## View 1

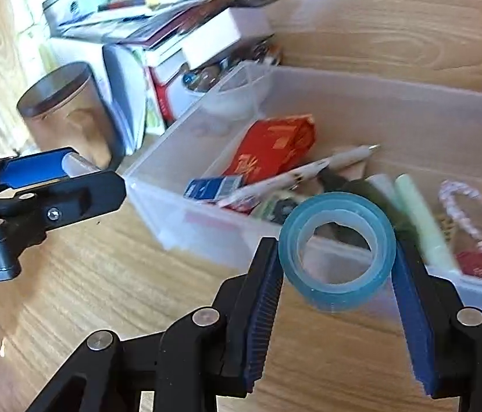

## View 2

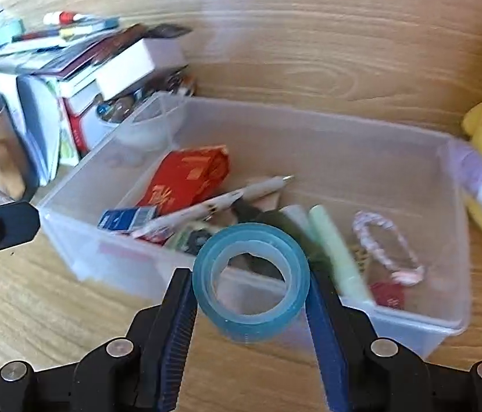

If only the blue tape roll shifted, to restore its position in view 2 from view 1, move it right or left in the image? left
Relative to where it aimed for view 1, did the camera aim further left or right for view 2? right
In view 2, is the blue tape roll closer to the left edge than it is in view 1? yes
